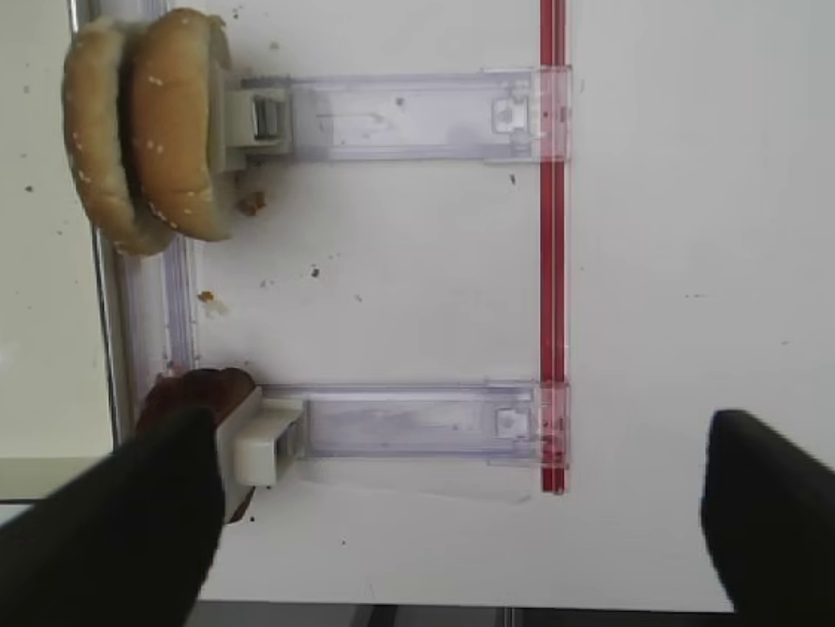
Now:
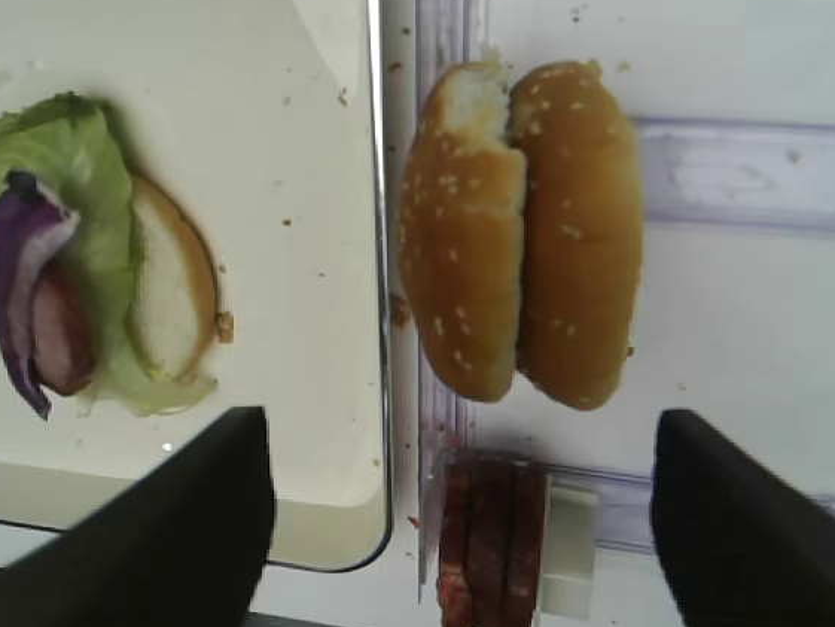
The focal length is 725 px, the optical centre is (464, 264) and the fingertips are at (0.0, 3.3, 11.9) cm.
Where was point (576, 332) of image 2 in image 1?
[163, 150]
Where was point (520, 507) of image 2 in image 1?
[213, 386]
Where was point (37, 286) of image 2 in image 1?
out of view
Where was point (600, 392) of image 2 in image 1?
[199, 205]
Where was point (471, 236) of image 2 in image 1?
[77, 79]
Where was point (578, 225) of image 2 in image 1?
[159, 76]
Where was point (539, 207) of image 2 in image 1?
[136, 71]
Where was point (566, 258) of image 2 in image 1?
[153, 99]
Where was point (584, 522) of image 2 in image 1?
[283, 416]
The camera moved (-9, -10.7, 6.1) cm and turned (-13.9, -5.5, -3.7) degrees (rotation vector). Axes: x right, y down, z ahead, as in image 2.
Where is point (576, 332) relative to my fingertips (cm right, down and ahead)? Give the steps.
In image 1: (163, 150)
Lens distortion: small
With the camera's turn undone = (163, 150) rotated by (13.9, 5.5, 3.7) degrees = (237, -52)
Parallax in y = -52 - 332 = -384 px
Pixels from centre = -52 - 264 = -316 px
Depth = (focal length * move down - pixels from centre * move ahead) / parallax = (725 * (-10.7) - (-316) * 6.1) / (-384) = (-7757.5 - (-1927.6)) / (-384) = -5829.9 / (-384) = 15.2 cm
Right of the camera = (x - centre x) * depth / focal length = (576 - 464) * 15.2 / 725 = 2.3 cm
Down from the camera = (y - centre y) * depth / focal length = (332 - 264) * 15.2 / 725 = 1.4 cm
Offset = (right, down, depth) - fingertips = (2.3, 1.4, 15.2) - (0.0, 3.3, 11.9) = (2.3, -1.9, 3.3) cm
Is that point where the fingertips would close? no
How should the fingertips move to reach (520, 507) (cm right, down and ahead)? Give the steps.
In image 1: (213, 386)
Lens distortion: small
With the camera's turn undone = (213, 386) rotated by (13.9, 5.5, 3.7) degrees = (289, 194)
Parallax in y = 194 - 507 = -313 px
Pixels from centre = 194 - 264 = -70 px
Depth = (focal length * move down - pixels from centre * move ahead) / parallax = (725 * (-10.7) - (-70) * 6.1) / (-313) = (-7757.5 - (-427)) / (-313) = -7330.5 / (-313) = 23.4 cm
Right of the camera = (x - centre x) * depth / focal length = (520 - 464) * 23.4 / 725 = 1.8 cm
Down from the camera = (y - centre y) * depth / focal length = (507 - 264) * 23.4 / 725 = 7.8 cm
Offset = (right, down, depth) - fingertips = (1.8, 7.8, 23.4) - (0.0, 3.3, 11.9) = (1.8, 4.5, 11.5) cm
Is that point where the fingertips would close? no
